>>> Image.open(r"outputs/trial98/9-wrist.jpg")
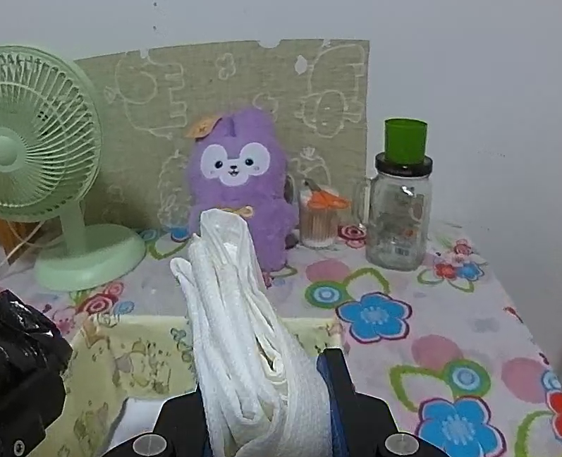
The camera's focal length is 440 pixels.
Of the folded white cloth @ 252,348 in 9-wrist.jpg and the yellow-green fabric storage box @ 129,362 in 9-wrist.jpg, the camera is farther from the yellow-green fabric storage box.
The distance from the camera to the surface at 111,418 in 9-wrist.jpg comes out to 31 cm.
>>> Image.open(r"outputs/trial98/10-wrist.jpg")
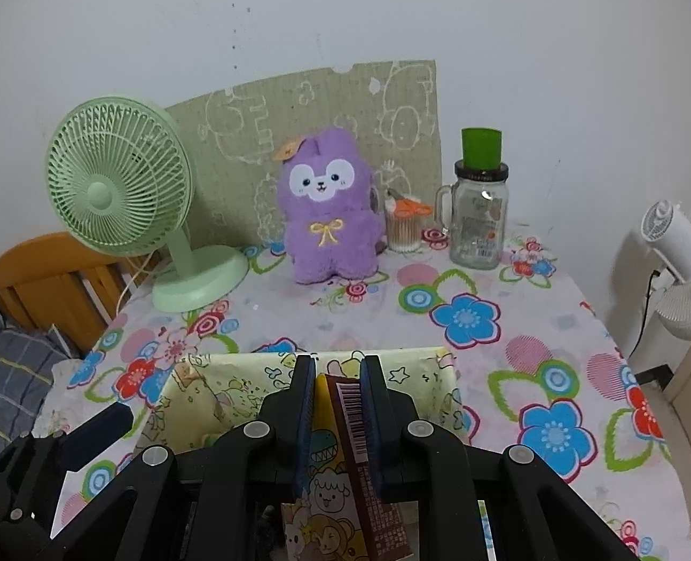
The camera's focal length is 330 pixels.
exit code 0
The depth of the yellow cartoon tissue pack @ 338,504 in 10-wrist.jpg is 9 cm.
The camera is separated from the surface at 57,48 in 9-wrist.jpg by 56 cm.
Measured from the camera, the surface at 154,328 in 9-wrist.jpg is 31 cm away.
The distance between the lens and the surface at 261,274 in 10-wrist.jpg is 50 cm.
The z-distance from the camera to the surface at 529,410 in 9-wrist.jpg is 32 cm.
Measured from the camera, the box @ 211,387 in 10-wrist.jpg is 23 cm away.
